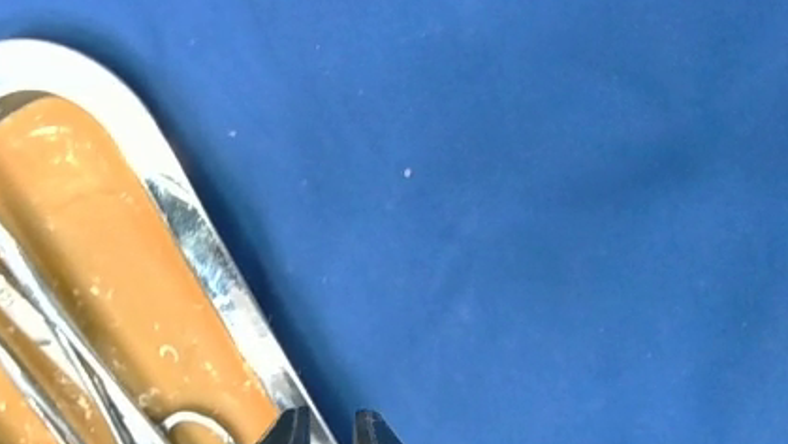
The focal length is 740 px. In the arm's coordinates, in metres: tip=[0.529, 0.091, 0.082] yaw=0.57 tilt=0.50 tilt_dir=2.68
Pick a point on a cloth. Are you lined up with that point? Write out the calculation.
Cloth: pixel (553, 151)
Going straight down, the gripper lands at: (409, 275)
Offset right in the picture ≈ 0.038 m
Offset up in the picture ≈ 0.040 m
Picture right, in the arm's axes = (cos(yaw), sin(yaw)) = (cos(0.57), sin(0.57)) = (0.842, 0.540)
Picture up, in the arm's axes = (-sin(yaw), cos(yaw)) = (-0.540, 0.842)
Move = offset right × picture right + offset up × picture up = 0.038 × (0.842, 0.540) + 0.040 × (-0.540, 0.842) = (0.010, 0.054) m
New position = tip + move = (0.529, 0.091) + (0.010, 0.054) = (0.539, 0.145) m
Distance to move = √(0.010² + 0.054²) = 0.055 m
Lined up (within 0.02 m)? 0.055 ≥ 0.02, so no
